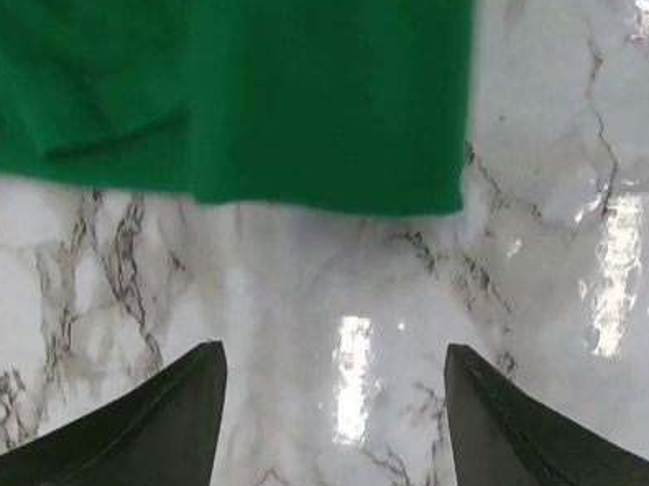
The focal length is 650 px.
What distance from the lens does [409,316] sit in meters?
0.214

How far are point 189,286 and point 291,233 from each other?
0.041m

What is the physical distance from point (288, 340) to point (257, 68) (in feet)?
0.297

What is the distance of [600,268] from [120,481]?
0.542 ft

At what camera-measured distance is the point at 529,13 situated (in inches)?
7.56

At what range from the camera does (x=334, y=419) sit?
0.740 ft

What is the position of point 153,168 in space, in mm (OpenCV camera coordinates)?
(-56, -24, 217)

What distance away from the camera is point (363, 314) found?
217 mm

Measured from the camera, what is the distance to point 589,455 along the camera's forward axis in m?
0.081

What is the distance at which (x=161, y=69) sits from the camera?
0.672 ft

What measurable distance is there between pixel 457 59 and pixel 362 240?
6.4cm

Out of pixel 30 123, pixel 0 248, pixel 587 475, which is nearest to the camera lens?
pixel 587 475

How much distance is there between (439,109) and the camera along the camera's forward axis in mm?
195

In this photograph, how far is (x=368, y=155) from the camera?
19.8cm

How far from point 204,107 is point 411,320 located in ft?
0.312

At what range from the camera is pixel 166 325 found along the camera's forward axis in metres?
0.231

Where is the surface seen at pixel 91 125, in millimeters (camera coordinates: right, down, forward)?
(-74, -37, 212)

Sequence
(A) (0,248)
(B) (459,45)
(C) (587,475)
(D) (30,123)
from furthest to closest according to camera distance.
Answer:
(A) (0,248)
(D) (30,123)
(B) (459,45)
(C) (587,475)

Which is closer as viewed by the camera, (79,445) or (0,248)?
(79,445)

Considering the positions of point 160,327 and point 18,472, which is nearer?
point 18,472

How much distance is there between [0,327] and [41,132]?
7.9 centimetres

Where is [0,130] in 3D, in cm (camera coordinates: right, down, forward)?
(-10.7, -3.7, 22.1)

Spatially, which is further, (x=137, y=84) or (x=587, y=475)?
(x=137, y=84)
